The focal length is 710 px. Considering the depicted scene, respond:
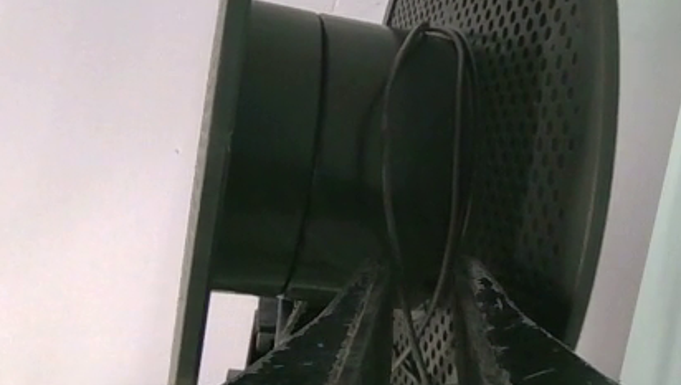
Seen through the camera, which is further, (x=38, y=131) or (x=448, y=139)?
(x=38, y=131)

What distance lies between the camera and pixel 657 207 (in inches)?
25.83

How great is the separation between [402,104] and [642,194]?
21.84 inches

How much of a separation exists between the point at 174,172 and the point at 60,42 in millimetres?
170

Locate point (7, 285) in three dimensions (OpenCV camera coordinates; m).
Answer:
(-0.320, 0.090, 0.728)

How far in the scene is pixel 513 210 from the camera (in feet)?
0.495

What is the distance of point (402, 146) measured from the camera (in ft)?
0.576

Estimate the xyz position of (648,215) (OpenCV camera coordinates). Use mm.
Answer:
(298, 23, 658)

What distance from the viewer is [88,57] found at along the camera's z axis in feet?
2.379

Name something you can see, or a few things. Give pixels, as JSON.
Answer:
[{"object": "thin black cable", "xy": [385, 175]}]

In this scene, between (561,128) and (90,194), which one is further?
(90,194)

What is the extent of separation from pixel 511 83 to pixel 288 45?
56 millimetres

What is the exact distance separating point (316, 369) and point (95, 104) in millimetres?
684

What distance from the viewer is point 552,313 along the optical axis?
0.437 ft

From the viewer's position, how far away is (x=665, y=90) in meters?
0.660

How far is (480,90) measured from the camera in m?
0.171

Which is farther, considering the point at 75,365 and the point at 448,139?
the point at 75,365

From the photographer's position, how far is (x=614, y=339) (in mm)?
655
